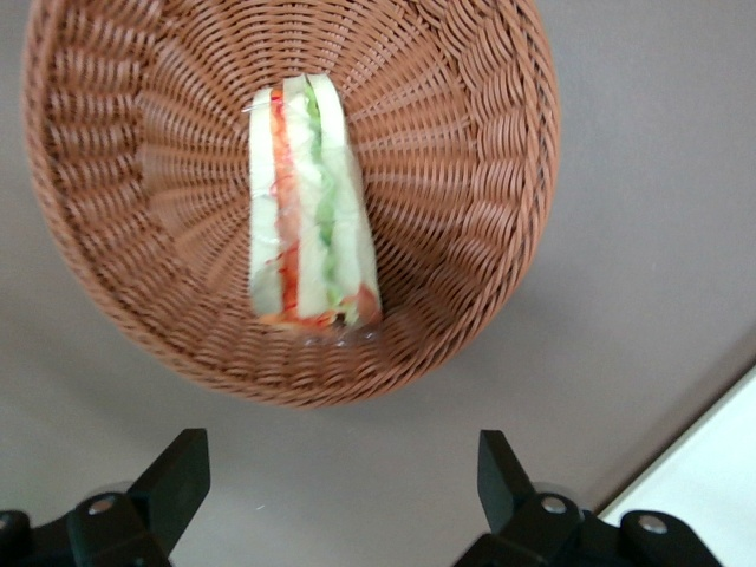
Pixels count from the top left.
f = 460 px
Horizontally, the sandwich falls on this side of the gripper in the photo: left
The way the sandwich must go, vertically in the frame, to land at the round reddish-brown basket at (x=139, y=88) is up.
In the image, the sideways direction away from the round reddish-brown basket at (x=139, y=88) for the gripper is right.
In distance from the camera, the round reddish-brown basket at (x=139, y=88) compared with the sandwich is farther.
